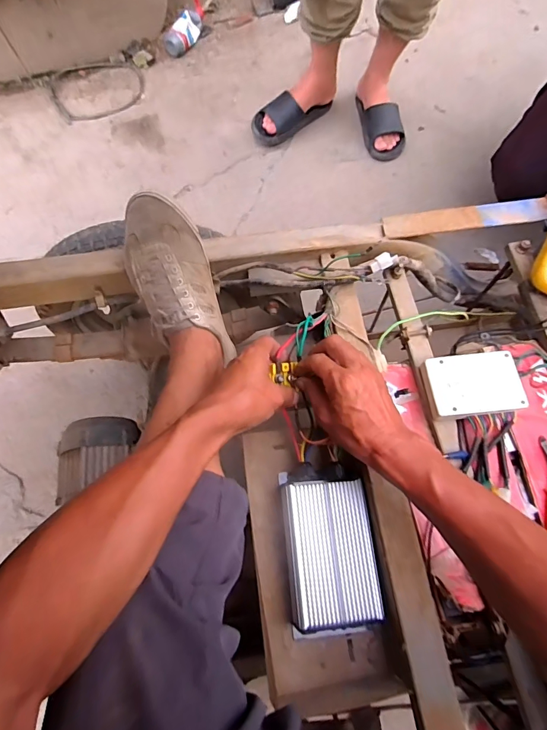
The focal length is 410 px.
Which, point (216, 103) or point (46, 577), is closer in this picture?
point (46, 577)

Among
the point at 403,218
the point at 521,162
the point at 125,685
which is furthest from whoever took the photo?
the point at 521,162

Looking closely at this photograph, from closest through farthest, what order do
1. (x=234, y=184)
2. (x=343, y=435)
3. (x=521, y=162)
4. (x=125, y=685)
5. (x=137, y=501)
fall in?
(x=125, y=685)
(x=137, y=501)
(x=343, y=435)
(x=521, y=162)
(x=234, y=184)

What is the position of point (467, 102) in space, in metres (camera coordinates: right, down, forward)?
(0.591, -0.799, 1.234)

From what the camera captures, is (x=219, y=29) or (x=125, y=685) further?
(x=219, y=29)

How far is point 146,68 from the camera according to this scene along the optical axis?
1.323 m

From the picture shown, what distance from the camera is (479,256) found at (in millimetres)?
1098

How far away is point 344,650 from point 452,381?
0.343 m

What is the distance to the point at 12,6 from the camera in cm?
112.7

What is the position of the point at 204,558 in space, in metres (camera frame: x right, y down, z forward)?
(-0.056, 0.157, 0.330)

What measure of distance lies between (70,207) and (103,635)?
1.211m

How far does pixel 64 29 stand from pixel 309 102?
0.767 meters

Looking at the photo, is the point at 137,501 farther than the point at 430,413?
No

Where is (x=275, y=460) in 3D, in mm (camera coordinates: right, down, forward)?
(3, 126, 533)

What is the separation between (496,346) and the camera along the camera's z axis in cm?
57.1

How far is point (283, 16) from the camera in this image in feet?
4.459

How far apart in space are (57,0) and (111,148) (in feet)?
1.295

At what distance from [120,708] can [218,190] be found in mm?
1186

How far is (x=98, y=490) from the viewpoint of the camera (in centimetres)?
29.5

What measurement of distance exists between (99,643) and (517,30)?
187.3 cm

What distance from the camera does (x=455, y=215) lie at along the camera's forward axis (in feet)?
1.964

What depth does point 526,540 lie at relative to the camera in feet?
1.053

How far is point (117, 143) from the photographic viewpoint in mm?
1222
